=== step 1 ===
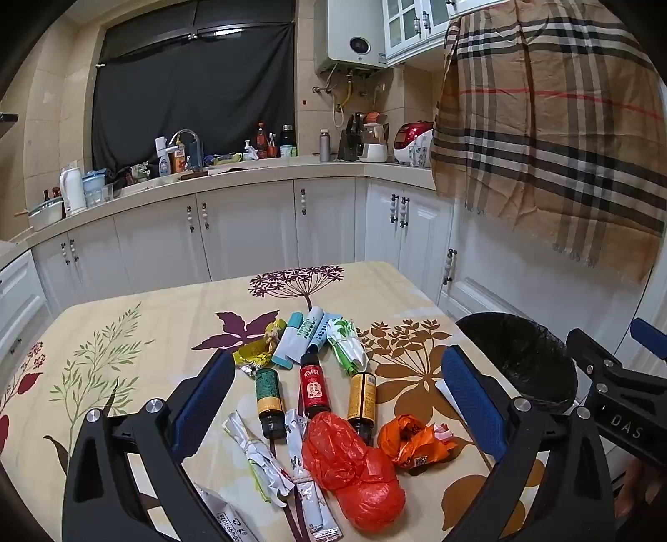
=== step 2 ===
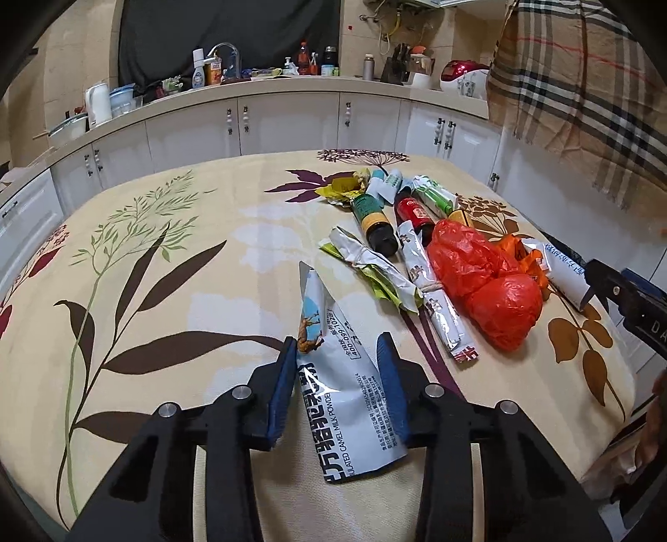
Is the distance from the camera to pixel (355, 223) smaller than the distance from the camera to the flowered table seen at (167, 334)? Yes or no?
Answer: no
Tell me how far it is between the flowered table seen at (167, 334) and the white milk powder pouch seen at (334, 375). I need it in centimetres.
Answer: 10.7
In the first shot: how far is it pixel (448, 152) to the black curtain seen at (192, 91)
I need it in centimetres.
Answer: 159.5
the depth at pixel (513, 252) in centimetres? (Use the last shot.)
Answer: 15.7
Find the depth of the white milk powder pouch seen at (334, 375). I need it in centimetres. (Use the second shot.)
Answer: 10.1
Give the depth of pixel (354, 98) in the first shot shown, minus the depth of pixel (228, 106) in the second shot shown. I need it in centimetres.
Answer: 58.4
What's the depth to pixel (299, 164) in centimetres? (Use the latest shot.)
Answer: 35.9
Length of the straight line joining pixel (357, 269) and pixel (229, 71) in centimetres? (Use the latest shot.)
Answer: 161.7
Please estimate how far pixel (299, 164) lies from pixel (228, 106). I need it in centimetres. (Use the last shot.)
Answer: 80.5
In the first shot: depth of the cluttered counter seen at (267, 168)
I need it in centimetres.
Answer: 97.0
